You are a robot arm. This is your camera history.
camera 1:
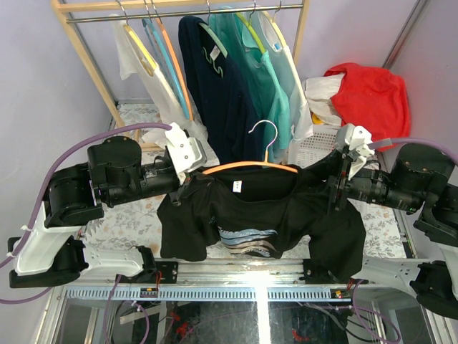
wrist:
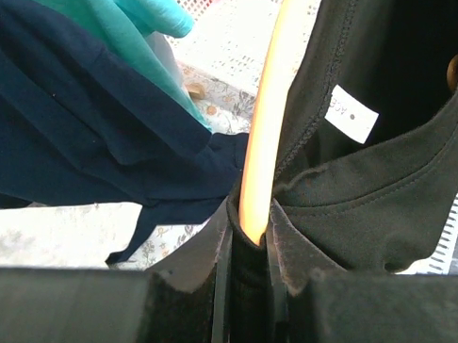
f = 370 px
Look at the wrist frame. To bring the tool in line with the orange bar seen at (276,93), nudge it right.
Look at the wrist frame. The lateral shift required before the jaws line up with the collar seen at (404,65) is three inches to the right.
